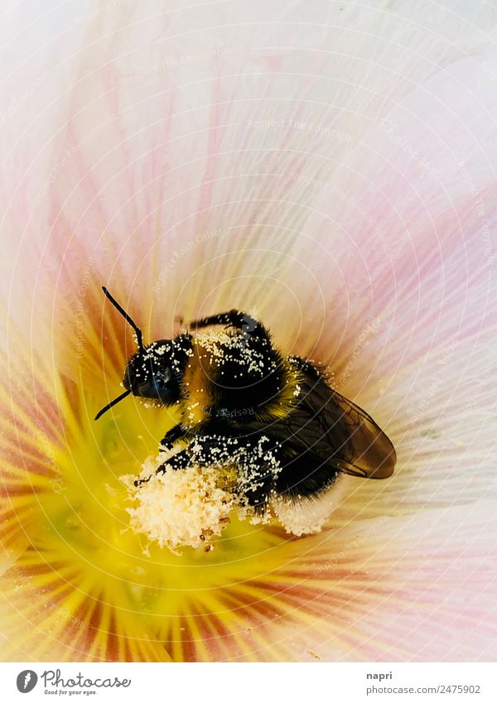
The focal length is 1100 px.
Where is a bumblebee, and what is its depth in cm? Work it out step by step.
Position in the image: (252, 409)
Edge pixels: (103, 290), (386, 476)
Apparent size = √((386 - 103)² + (476 - 290)²) = 339 px
True size ≈ 2.0 cm
Depth = focal length × true size / apparent size = 1100 × 2.0 / 339 = 6.5 cm
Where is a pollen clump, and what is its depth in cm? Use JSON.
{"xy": [181, 506], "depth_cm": 6.8}
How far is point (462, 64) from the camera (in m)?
0.069
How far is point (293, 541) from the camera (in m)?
0.071
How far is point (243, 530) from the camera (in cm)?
7.1
